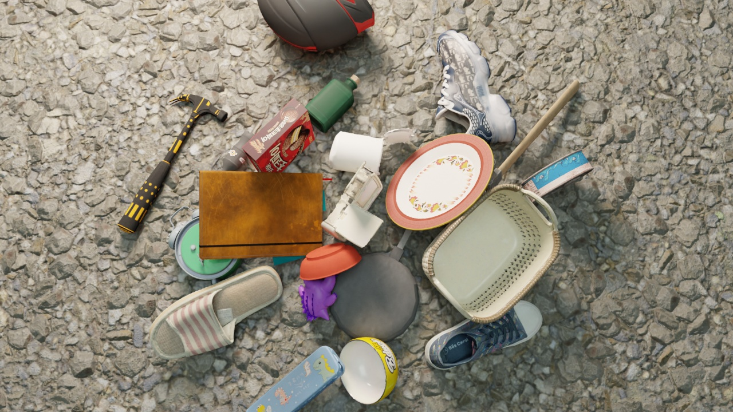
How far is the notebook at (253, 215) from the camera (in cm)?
100.2
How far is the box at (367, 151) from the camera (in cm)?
106.1
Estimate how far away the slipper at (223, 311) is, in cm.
98.4
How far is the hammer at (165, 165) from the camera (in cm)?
107.9
